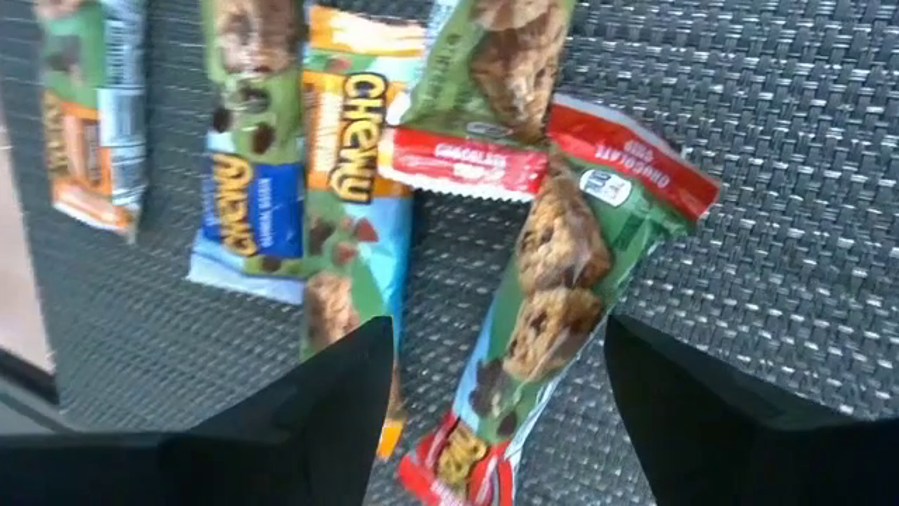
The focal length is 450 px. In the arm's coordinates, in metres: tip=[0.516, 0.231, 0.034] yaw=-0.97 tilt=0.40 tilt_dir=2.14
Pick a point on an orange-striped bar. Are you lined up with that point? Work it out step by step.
Orange-striped bar: pixel (92, 127)
Going straight down, the gripper lands at: (509, 316)
Error right in the image ≈ -0.141 m
Error up in the image ≈ 0.043 m
Image right, in the arm's axes = (cos(yaw), sin(yaw)) = (cos(-0.97), sin(-0.97)) = (0.565, -0.825)
Image up, in the arm's axes = (-sin(yaw), cos(yaw)) = (0.825, 0.565)
Move = error right × image right + error up × image up = -0.141 × (0.565, -0.825) + 0.043 × (0.825, 0.565) = (-0.044, 0.141) m
Goal = tip + move = (0.516, 0.231) + (-0.044, 0.141) = (0.472, 0.372) m
Distance to move = √((-0.044)² + 0.141²) = 0.148 m
Lined up (within 0.02 m)? 0.148 ≥ 0.02, so no
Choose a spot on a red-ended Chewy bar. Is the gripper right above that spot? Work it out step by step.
Red-ended Chewy bar: pixel (563, 294)
Going straight down, the gripper lands at: (509, 316)
Error right in the image ≈ 0.013 m
Error up in the image ≈ 0.009 m
Image right, in the arm's axes = (cos(yaw), sin(yaw)) = (cos(-0.97), sin(-0.97)) = (0.565, -0.825)
Image up, in the arm's axes = (-sin(yaw), cos(yaw)) = (0.825, 0.565)
Move = error right × image right + error up × image up = 0.013 × (0.565, -0.825) + 0.009 × (0.825, 0.565) = (0.015, -0.006) m
Goal = tip + move = (0.516, 0.231) + (0.015, -0.006) = (0.531, 0.225) m
Distance to move = √(0.015² + (-0.006)²) = 0.016 m
Lined up (within 0.02 m)? 0.016 < 0.02, so yes
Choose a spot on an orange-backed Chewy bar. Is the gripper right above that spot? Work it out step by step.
Orange-backed Chewy bar: pixel (344, 183)
Going straight down, the gripper lands at: (509, 316)
Error right in the image ≈ -0.045 m
Error up in the image ≈ 0.032 m
Image right, in the arm's axes = (cos(yaw), sin(yaw)) = (cos(-0.97), sin(-0.97)) = (0.565, -0.825)
Image up, in the arm's axes = (-sin(yaw), cos(yaw)) = (0.825, 0.565)
Move = error right × image right + error up × image up = -0.045 × (0.565, -0.825) + 0.032 × (0.825, 0.565) = (0.001, 0.055) m
Goal = tip + move = (0.516, 0.231) + (0.001, 0.055) = (0.517, 0.286) m
Distance to move = √(0.001² + 0.055²) = 0.055 m
Lined up (within 0.02 m)? 0.055 ≥ 0.02, so no
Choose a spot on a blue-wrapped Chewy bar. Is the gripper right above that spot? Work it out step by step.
Blue-wrapped Chewy bar: pixel (247, 211)
Going straight down, the gripper lands at: (509, 316)
Error right in the image ≈ -0.079 m
Error up in the image ≈ 0.020 m
Image right, in the arm's axes = (cos(yaw), sin(yaw)) = (cos(-0.97), sin(-0.97)) = (0.565, -0.825)
Image up, in the arm's axes = (-sin(yaw), cos(yaw)) = (0.825, 0.565)
Move = error right × image right + error up × image up = -0.079 × (0.565, -0.825) + 0.020 × (0.825, 0.565) = (-0.028, 0.076) m
Goal = tip + move = (0.516, 0.231) + (-0.028, 0.076) = (0.488, 0.307) m
Distance to move = √((-0.028)² + 0.076²) = 0.081 m
Lined up (within 0.02 m)? 0.081 ≥ 0.02, so no
